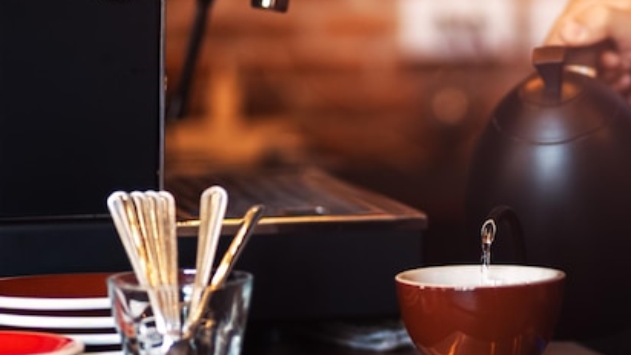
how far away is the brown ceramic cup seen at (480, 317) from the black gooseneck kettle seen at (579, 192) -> approximately 0.19 meters
